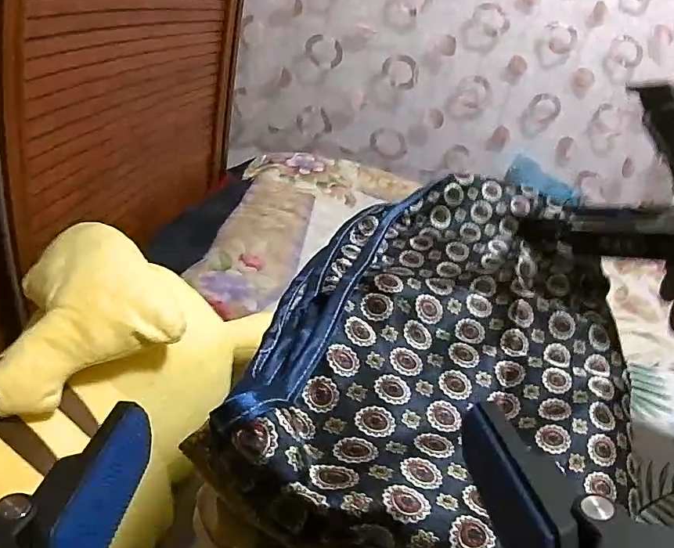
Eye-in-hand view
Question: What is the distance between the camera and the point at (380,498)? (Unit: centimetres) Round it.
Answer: Roughly 13 cm

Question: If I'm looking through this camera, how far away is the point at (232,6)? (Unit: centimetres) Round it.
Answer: Roughly 98 cm

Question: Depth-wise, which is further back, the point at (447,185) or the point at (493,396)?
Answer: The point at (447,185)

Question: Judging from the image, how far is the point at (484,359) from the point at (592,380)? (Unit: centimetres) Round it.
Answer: Roughly 5 cm

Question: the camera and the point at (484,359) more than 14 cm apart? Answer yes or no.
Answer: Yes

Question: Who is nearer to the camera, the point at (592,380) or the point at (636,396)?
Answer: The point at (592,380)

